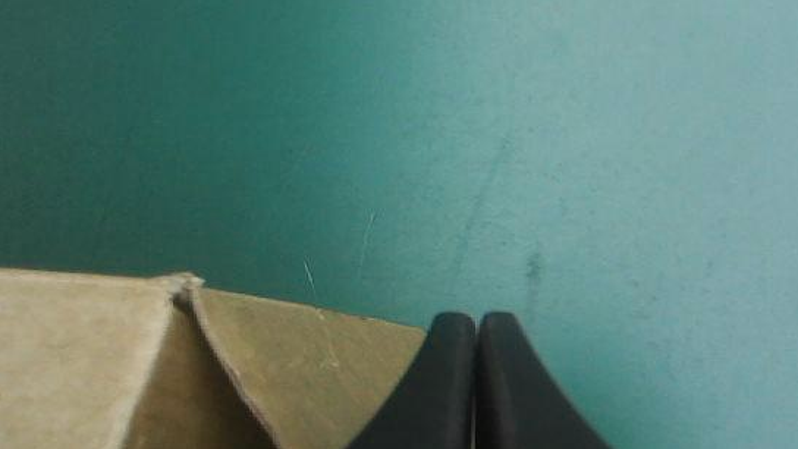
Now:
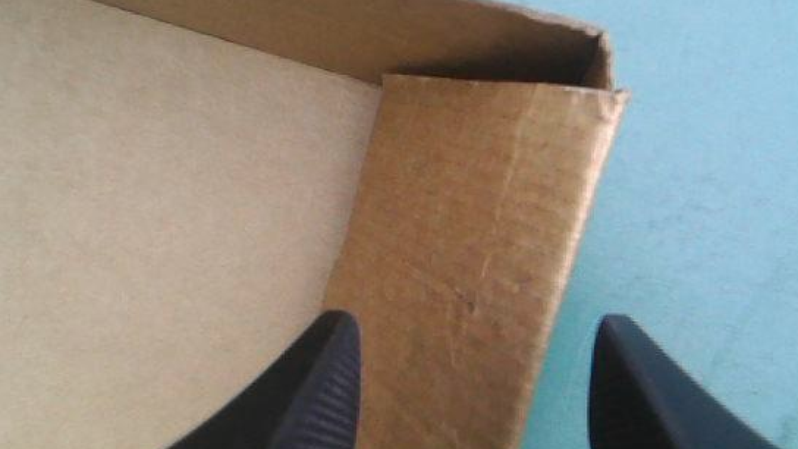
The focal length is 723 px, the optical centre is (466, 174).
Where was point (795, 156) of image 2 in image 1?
[501, 61]
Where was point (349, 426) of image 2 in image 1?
on the gripper
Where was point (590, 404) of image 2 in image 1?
on the gripper
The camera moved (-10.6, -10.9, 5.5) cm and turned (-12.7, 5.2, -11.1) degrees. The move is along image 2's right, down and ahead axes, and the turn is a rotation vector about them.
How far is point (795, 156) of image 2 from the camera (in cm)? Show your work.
Same point in image 1: (501, 61)
Lens distortion: small
Without the rotation = (501, 61) rotated by (12.7, -5.2, 11.1) degrees = (474, -108)
Shift in x = 474 - 795 = -321 px
Pixels from centre = 474 - 466 = 8 px
Depth = (focal length × move right - pixels from centre × move ahead) / shift = (723 × (-10.6) - 8 × 5.5) / (-321) = (-7663.8 - 44) / (-321) = -7707.8 / (-321) = 24.0 cm
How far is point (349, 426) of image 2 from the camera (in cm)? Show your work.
Same point in image 1: it moves with the camera, so can't triangulate
Depth by eye ≈ 11.3 cm
